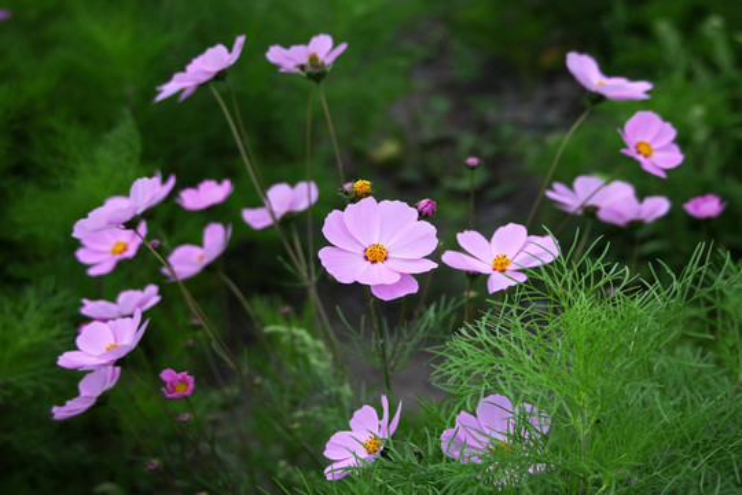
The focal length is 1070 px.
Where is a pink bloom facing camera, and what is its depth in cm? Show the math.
Location: (378, 246)
Opposite edges: (324, 235), (436, 264)
Apparent size = √((436 − 324)² + (264 − 235)²) = 116 px
True size ≈ 6.9 cm
Depth = focal length × true size ÷ apparent size = 1070 × 6.9 ÷ 116 = 63.6 cm
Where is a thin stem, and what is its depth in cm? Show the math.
Location: (555, 164)
Opposite edges: (526, 227), (588, 105)
Apparent size = √((588 − 526)² + (227 − 105)²) = 137 px
True size ≈ 9.8 cm
Depth = focal length × true size ÷ apparent size = 1070 × 9.8 ÷ 137 = 76.5 cm
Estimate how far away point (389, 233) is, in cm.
65.4
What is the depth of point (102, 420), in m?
0.991
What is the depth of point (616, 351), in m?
0.617
